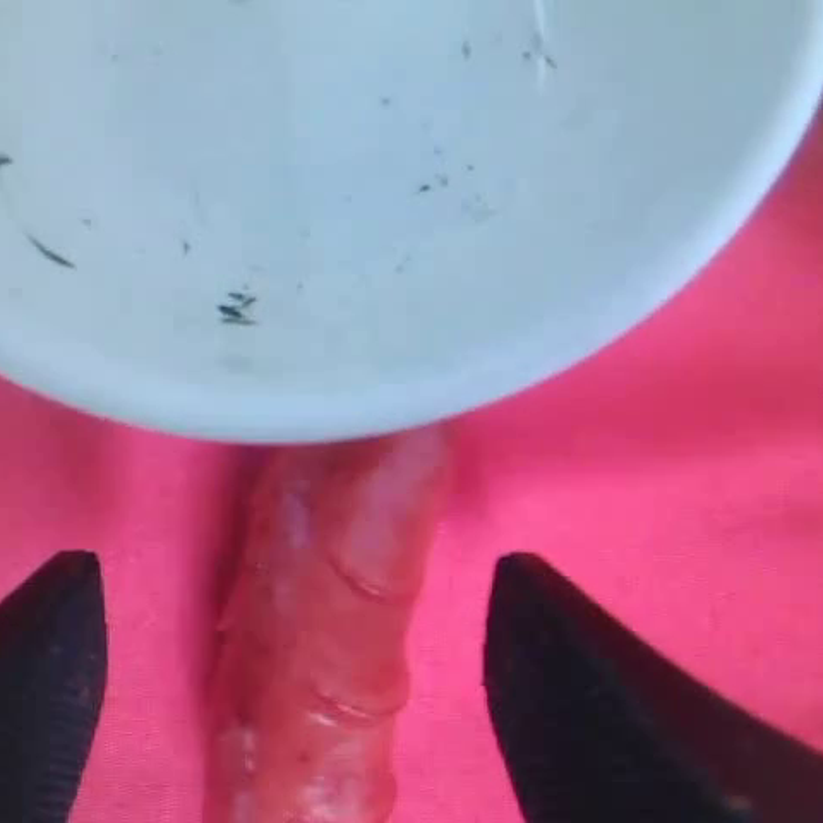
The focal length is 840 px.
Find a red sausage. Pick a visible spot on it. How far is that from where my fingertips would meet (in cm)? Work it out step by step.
Where the fingertips would meet: pixel (303, 614), depth ~ 12.0 cm
Red sausage: pixel (309, 684), depth ~ 11.4 cm
Ahead = object depth - fingertip depth = 11.4 - 12.0 = -0.6 cm
Right of the fingertips ~ 0.1 cm
Down from the fingertips ~ 0.8 cm
Distance = sqrt(ahead**2 + right**2 + down**2) = sqrt((-0.6)**2 + 0.1**2 + 0.8**2) = 1.0 cm
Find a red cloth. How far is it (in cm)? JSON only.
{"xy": [671, 472], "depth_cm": 14.1}
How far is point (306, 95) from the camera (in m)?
0.142
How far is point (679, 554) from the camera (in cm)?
14.0
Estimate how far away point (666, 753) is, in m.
0.071
